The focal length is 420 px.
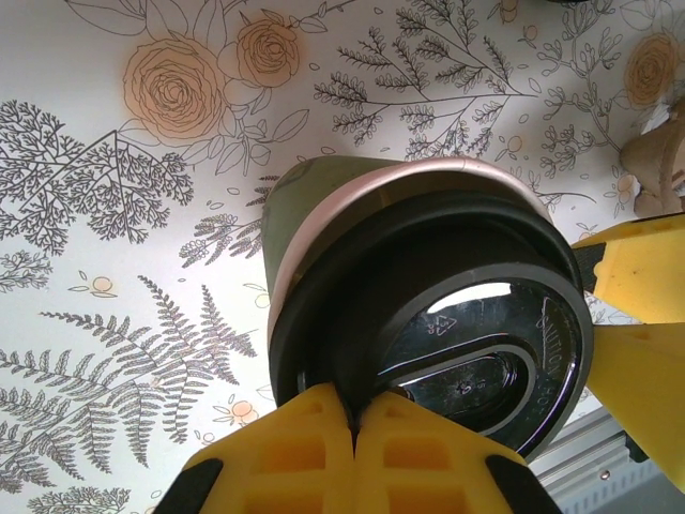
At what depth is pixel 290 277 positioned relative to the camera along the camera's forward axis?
98 mm

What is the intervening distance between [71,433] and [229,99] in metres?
0.181

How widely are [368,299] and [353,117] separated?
13.3 cm

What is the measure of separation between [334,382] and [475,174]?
6.0cm

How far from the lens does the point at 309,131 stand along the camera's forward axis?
0.192 m

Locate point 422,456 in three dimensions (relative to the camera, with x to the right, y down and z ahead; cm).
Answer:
(1.3, 3.4, 7.1)

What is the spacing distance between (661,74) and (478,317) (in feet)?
0.824

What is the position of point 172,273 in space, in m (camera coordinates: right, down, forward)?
(-0.081, 0.007, 0.195)

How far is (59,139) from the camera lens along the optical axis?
0.163 m

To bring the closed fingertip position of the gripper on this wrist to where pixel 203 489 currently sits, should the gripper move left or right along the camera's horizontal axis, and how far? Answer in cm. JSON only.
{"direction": "left", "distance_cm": 2.1}

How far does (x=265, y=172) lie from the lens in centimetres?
19.3

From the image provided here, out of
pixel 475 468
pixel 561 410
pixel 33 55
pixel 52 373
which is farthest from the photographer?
pixel 52 373

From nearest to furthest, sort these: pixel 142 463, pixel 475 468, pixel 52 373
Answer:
pixel 475 468 → pixel 52 373 → pixel 142 463

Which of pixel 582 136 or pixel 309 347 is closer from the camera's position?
pixel 309 347

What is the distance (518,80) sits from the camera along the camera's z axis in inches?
8.55

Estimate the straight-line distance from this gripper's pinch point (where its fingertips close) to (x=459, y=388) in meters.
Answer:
0.028

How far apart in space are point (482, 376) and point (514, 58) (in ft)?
0.586

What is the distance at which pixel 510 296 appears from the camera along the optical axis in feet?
0.301

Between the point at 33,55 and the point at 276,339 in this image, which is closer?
the point at 276,339

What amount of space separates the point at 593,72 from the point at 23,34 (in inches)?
10.53

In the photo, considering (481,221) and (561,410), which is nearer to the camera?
(481,221)

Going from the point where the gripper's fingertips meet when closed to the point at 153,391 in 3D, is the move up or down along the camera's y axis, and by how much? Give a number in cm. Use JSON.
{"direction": "down", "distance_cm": 3.4}

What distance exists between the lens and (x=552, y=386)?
11.1 cm

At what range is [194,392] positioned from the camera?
0.722ft

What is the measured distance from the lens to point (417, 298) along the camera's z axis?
0.265 ft

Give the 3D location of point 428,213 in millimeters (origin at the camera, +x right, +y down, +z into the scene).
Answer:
(17, -9, 89)

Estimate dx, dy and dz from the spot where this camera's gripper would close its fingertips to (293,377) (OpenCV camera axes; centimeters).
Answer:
(-1.4, -0.6, 0.6)
